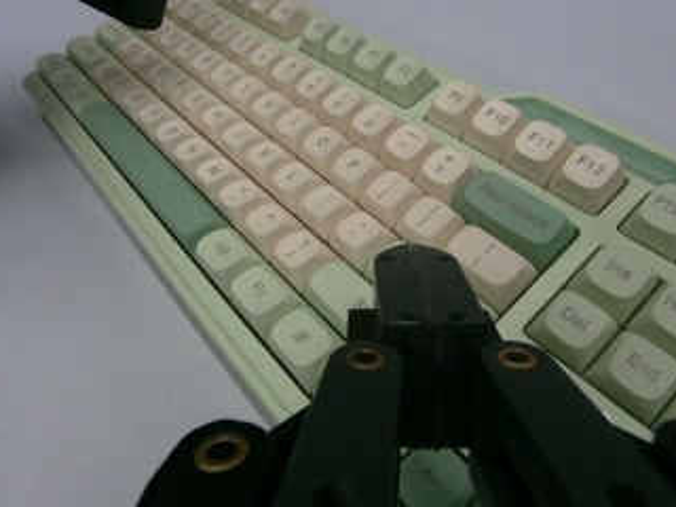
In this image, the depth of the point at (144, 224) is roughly 185 mm.
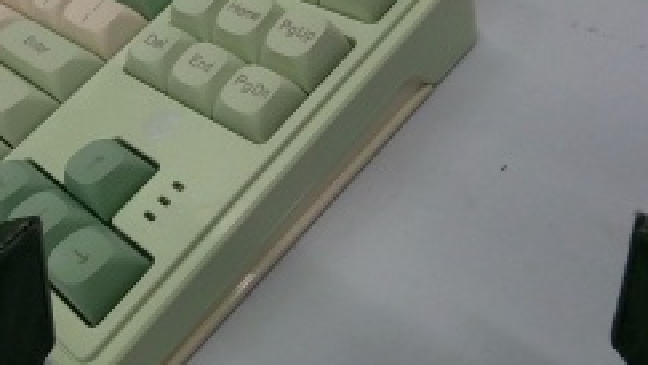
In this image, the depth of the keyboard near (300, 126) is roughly 142 mm.
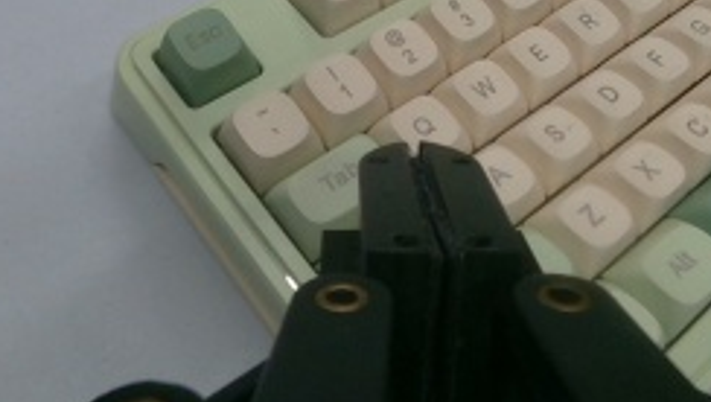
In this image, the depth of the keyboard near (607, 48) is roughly 159 mm.
